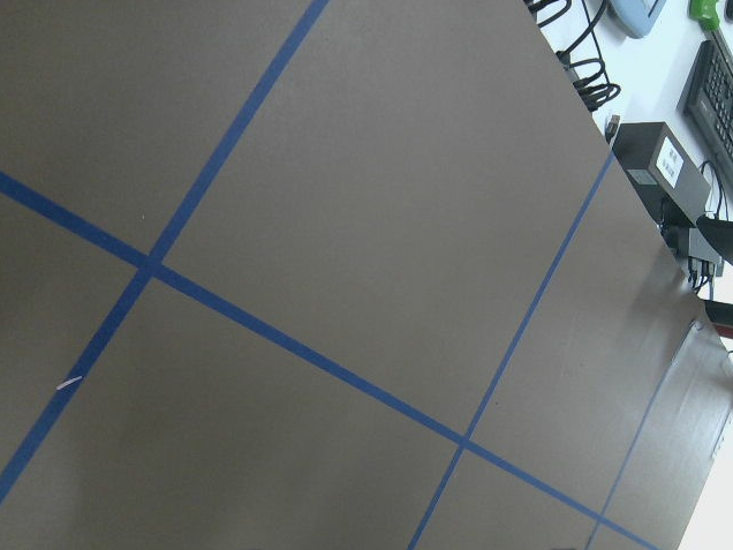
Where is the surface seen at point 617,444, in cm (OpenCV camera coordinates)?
(38.5, 26.0, 82.1)

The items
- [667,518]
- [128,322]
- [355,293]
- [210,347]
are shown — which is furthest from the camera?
[667,518]

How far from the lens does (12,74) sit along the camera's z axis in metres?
0.293

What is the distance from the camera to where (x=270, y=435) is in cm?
43.6

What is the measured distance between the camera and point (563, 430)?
28.16 inches

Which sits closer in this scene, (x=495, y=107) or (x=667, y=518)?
(x=495, y=107)

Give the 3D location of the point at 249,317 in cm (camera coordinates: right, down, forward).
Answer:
(-8.9, 3.2, 40.6)

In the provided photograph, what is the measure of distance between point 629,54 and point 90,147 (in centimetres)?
80.7

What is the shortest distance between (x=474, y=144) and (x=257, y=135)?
22.8 cm

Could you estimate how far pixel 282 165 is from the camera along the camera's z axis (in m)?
0.401

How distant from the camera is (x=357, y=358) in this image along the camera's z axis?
1.568 ft

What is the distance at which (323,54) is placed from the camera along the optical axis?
0.404 meters

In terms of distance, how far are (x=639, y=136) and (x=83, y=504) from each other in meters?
0.849

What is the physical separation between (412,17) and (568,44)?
14.33 inches

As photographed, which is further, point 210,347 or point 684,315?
point 684,315

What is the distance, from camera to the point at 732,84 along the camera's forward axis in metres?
1.015

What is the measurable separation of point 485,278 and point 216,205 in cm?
30.2

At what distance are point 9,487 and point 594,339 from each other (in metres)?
0.658

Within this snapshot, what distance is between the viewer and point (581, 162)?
24.87 inches

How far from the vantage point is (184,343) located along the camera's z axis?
379 mm

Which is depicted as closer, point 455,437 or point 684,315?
point 455,437

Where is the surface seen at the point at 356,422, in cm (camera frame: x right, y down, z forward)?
(-0.9, 13.5, 49.1)

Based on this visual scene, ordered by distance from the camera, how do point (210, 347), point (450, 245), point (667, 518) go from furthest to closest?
point (667, 518) → point (450, 245) → point (210, 347)
